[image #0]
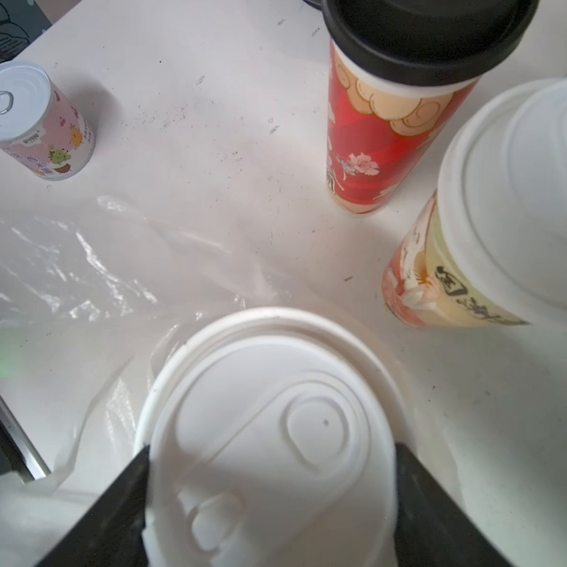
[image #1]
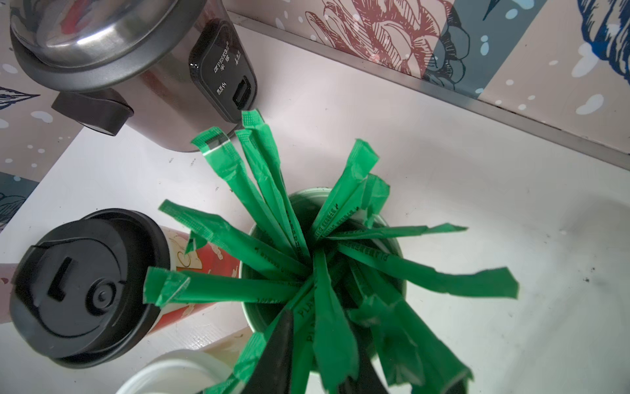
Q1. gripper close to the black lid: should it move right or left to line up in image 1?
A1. left

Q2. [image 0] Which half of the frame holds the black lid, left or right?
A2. right

